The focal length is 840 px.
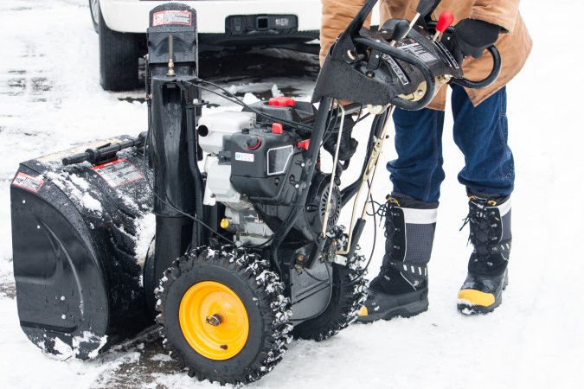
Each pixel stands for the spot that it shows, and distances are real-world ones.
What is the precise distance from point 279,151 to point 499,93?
1.07 m

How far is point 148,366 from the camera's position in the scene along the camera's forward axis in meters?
2.83

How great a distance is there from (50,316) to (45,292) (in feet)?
0.28

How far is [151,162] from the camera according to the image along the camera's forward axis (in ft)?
9.62

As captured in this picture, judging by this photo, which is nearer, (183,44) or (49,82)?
(183,44)

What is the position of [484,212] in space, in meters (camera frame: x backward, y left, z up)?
(-3.35, -0.76, -0.07)

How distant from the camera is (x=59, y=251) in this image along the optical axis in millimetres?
2766

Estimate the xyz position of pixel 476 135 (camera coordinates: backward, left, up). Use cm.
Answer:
(-318, -69, 22)

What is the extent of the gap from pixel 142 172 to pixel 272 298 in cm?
82

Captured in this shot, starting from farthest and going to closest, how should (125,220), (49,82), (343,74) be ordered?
(49,82)
(125,220)
(343,74)

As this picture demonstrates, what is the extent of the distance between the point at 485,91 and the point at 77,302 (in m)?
1.63

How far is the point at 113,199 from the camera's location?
9.50 ft

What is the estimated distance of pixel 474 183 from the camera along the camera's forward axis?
3352 millimetres

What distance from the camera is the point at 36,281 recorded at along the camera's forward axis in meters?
2.82

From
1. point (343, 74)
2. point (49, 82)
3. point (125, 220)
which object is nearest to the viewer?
point (343, 74)

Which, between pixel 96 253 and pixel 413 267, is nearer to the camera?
pixel 96 253

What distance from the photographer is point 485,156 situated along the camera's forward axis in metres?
3.23

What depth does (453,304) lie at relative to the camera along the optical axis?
3436mm

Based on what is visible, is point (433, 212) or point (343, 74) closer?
point (343, 74)

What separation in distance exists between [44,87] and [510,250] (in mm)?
4371

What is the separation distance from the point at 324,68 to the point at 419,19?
1.48 feet

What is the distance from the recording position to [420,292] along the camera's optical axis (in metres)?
3.35

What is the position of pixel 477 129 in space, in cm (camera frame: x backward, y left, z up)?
(-317, -70, 25)
